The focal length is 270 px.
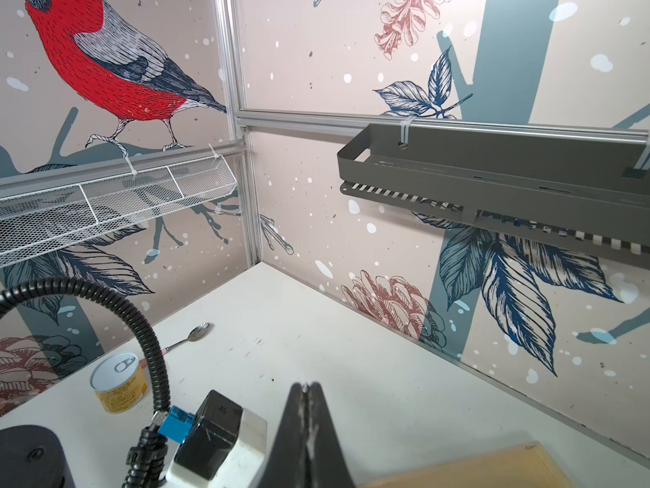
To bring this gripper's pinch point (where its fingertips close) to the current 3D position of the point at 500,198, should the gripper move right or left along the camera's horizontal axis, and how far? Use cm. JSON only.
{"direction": "right", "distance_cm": 20.1}

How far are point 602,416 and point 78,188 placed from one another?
0.97 metres

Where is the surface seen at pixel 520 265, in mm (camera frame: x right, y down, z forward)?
(331, 33, 493)

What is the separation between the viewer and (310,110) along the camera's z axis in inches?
24.08

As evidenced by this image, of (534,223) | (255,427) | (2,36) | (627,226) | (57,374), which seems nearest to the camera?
(255,427)

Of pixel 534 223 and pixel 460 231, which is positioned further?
pixel 460 231

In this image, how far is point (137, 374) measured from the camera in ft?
1.55

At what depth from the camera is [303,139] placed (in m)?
0.66

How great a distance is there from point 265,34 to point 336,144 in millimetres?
283

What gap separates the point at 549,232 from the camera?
1.079 feet

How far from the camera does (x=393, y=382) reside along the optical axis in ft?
1.77

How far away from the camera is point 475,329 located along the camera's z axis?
57.5cm

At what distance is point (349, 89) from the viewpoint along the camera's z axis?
550mm

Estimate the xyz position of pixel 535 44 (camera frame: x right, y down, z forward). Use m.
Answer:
(0.283, -0.252, 0.389)

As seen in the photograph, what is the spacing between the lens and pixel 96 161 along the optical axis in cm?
51.5

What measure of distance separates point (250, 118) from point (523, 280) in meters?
0.67

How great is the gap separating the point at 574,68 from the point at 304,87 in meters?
0.45

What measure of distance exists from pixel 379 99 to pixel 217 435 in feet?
1.78

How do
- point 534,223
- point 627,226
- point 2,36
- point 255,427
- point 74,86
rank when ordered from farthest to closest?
point 74,86 > point 2,36 > point 534,223 > point 627,226 > point 255,427

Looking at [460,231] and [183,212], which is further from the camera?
[183,212]

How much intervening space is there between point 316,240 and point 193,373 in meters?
0.41

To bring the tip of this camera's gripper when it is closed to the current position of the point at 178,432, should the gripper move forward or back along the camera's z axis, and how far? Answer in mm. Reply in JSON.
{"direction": "forward", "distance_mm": 65}

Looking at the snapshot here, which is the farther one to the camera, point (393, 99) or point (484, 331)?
point (484, 331)

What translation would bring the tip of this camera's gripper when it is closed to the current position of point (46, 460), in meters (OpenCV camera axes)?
(-0.140, 0.057, 0.039)

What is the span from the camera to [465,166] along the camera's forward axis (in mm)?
441

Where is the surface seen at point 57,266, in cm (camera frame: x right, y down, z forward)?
(-53.4, 4.1, 50.6)

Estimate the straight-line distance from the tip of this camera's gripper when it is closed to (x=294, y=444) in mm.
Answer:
28
